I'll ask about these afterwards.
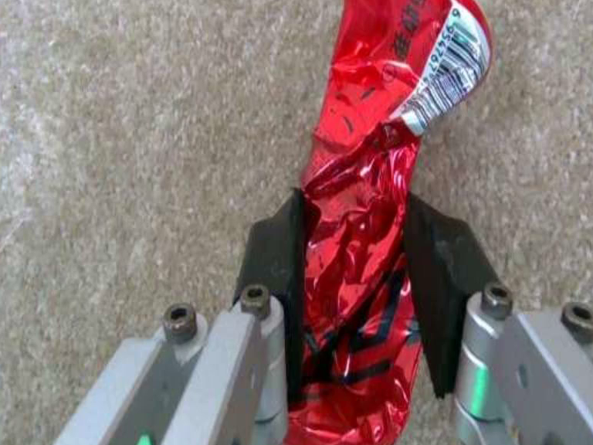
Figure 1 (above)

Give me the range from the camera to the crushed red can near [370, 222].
Approx. 0.122 m
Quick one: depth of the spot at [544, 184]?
Approx. 0.133 m
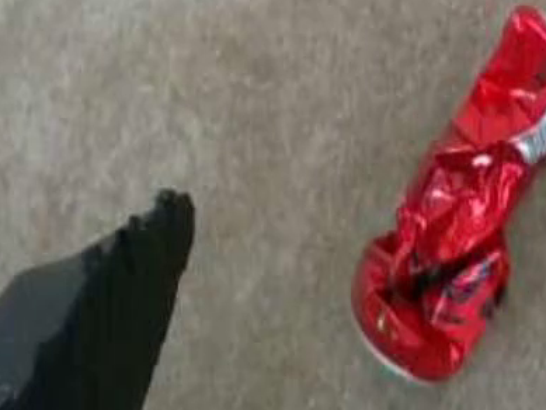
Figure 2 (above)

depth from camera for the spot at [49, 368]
Approx. 0.091 m
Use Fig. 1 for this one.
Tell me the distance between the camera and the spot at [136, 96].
Approx. 0.187 m
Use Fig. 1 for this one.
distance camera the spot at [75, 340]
Approx. 0.181 m
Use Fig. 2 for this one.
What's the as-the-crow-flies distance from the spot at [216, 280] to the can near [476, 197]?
Approx. 0.146 m
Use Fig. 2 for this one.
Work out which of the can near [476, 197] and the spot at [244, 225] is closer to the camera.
The can near [476, 197]
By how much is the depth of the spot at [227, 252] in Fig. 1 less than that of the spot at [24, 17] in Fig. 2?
0.318 m
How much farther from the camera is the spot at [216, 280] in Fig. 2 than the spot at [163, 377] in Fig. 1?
0.282 m
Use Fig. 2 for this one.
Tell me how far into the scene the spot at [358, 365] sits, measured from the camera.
Approx. 0.313 m
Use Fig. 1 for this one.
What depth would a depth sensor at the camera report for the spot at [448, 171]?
Approx. 0.143 m
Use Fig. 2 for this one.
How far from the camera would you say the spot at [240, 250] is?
Approx. 0.358 m
